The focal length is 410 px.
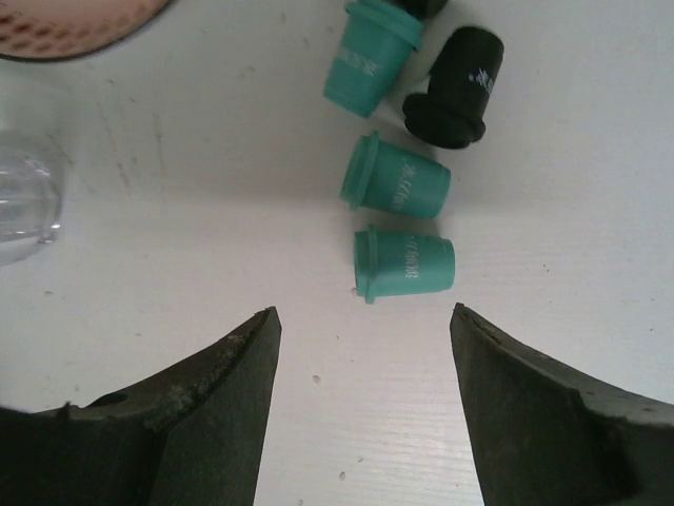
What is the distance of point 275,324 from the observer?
13.7 centimetres

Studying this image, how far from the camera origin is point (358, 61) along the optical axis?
166mm

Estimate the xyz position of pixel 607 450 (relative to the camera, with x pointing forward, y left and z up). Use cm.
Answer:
(5.7, -3.8, -2.7)

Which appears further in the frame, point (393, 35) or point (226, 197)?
point (226, 197)

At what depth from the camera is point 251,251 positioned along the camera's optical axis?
21.3cm

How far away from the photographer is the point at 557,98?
0.590ft

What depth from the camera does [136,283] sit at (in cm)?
22.7

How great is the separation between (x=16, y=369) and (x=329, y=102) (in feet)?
0.808

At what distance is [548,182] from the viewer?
7.31 inches

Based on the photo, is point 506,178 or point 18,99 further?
point 18,99

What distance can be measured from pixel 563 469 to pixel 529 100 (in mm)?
161

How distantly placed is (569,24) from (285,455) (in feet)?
0.827

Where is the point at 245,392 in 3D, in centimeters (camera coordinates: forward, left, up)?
(10.0, 2.2, -3.3)

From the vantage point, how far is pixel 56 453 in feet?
0.135

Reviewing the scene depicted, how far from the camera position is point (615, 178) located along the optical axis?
0.181m

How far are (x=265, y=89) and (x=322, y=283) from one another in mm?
99

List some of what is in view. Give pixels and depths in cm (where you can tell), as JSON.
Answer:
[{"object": "white table", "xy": [159, 242], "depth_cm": 22.1}, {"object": "clear glass", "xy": [21, 201]}]

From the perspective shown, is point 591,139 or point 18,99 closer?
point 591,139
